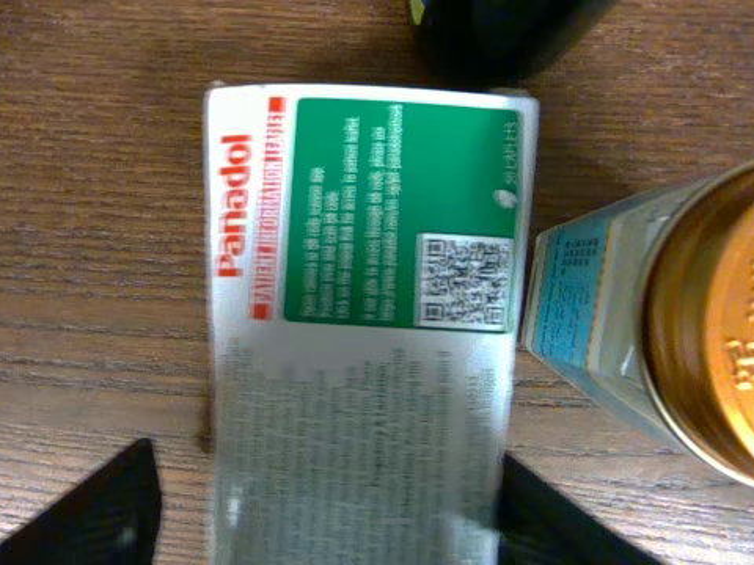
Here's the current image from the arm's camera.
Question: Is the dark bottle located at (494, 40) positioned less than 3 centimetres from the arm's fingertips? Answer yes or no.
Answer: no

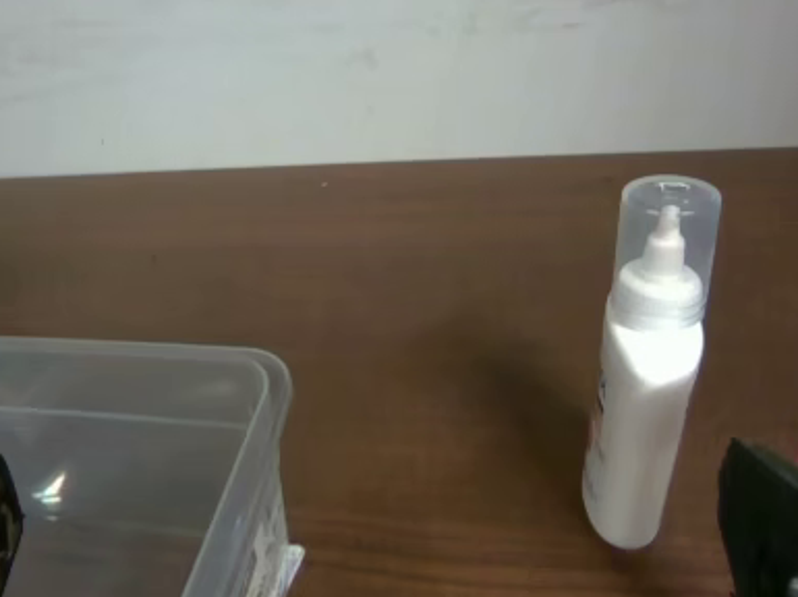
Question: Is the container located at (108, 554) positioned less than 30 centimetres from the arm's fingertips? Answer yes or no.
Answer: yes

